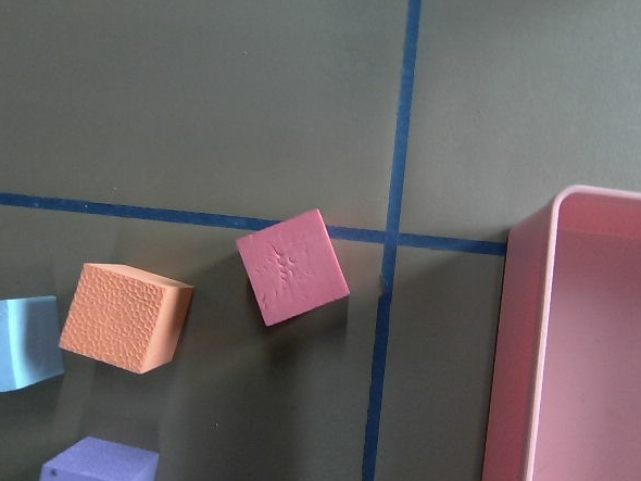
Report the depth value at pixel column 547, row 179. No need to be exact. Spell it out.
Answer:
Thirty-nine centimetres
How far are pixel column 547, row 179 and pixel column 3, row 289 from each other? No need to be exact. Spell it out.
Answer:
Forty-four centimetres
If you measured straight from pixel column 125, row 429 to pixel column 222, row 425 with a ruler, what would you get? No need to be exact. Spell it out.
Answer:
Eight centimetres
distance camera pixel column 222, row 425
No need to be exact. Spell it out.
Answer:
Thirty-nine centimetres
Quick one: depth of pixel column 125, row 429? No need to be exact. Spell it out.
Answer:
Thirty-nine centimetres
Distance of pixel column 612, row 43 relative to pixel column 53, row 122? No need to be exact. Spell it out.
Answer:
Forty-five centimetres
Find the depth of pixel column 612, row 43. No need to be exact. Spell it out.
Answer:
Thirty-nine centimetres
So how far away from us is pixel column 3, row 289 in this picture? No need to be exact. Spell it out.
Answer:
Forty-one centimetres
